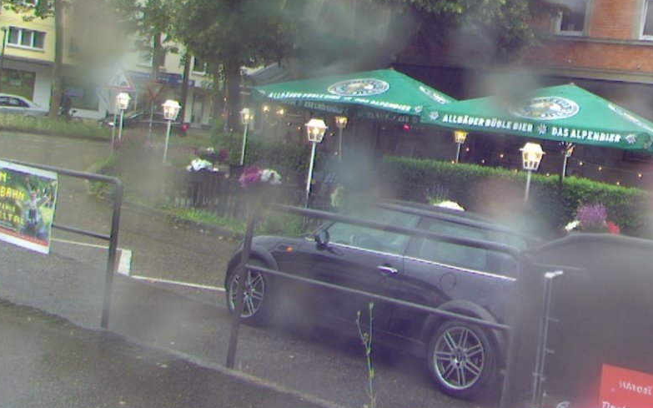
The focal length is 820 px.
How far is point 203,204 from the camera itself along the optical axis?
1879 cm

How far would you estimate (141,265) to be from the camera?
11.1m

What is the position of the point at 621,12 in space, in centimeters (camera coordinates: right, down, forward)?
(925, -576, 2466)

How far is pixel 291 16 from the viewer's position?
1900 cm

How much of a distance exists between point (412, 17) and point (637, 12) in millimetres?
8077

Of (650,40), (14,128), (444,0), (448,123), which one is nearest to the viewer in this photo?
(448,123)

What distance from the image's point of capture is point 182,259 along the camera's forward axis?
12.0 m

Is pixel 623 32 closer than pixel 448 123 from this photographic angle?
No

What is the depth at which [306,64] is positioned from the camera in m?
27.5

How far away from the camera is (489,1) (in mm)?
18662

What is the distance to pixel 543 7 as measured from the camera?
77.8 feet

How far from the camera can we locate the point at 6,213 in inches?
274

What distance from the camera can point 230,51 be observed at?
2172 cm

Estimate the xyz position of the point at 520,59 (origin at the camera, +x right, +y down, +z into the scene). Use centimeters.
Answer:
(552, -393, 2271)

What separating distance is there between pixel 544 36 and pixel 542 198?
616 centimetres

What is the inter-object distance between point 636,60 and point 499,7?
746 centimetres

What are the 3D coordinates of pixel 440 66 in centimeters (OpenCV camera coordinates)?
(402, -464, 2845)

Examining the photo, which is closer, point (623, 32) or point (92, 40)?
point (623, 32)

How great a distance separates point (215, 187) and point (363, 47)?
6.06 metres

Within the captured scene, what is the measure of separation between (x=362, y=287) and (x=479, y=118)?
285 inches

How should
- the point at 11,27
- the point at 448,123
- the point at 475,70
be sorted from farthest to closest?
1. the point at 11,27
2. the point at 475,70
3. the point at 448,123

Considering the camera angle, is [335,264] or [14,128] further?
[14,128]

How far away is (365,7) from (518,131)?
691 cm
